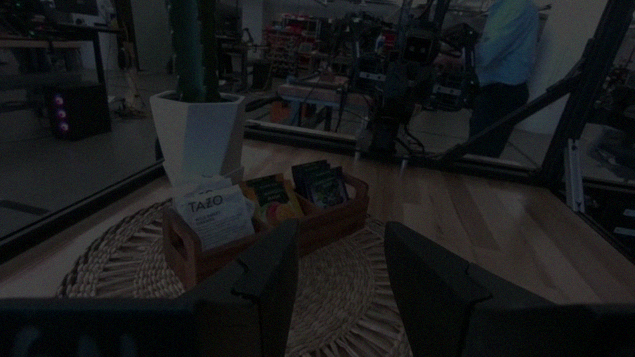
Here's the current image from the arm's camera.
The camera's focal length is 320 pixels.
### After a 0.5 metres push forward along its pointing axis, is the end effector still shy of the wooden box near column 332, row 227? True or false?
False.

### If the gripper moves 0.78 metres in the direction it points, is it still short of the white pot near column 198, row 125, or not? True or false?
False.

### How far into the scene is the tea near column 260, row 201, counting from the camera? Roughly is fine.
~0.38 metres.

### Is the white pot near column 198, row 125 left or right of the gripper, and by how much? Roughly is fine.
0.19 metres left.

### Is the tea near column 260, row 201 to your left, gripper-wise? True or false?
True.

